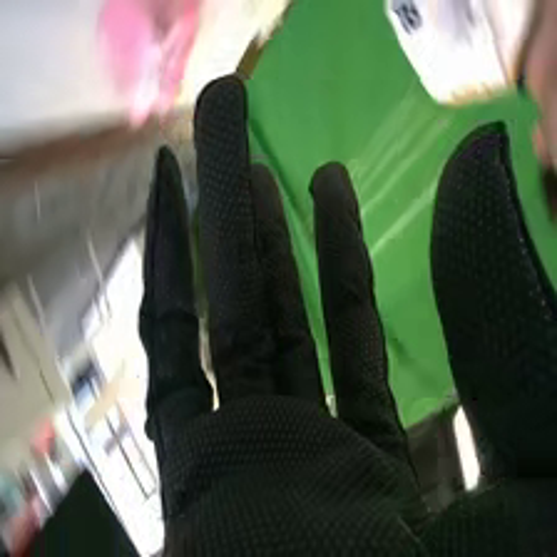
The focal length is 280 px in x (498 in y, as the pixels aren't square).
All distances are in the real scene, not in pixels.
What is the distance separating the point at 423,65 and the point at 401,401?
93.9 centimetres

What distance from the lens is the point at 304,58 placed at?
1.113 m

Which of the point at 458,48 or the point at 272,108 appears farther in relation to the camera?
the point at 272,108

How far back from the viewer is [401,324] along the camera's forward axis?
4.133ft

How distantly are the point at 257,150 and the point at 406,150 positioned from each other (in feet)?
2.106

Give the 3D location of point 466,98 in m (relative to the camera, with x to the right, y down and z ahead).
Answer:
(0.429, -0.233, 0.646)

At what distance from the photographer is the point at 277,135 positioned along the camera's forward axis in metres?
1.255

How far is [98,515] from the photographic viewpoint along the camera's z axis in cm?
70.5

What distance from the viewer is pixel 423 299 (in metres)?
1.209

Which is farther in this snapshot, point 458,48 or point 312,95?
point 312,95

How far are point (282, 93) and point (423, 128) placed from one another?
56.2 centimetres

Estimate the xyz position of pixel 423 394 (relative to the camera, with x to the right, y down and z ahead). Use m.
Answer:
(0.659, 0.306, 1.290)

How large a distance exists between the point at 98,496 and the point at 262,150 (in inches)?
37.51

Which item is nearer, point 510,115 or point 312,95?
point 510,115

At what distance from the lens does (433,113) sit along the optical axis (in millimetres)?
1006

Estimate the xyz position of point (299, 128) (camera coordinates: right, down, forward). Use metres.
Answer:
(0.079, -0.359, 1.208)

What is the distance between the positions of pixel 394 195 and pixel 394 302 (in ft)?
0.899

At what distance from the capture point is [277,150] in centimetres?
127.3

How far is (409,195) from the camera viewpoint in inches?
44.50

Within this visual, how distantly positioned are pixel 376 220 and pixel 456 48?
2.008ft

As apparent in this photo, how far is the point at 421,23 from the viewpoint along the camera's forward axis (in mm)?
611
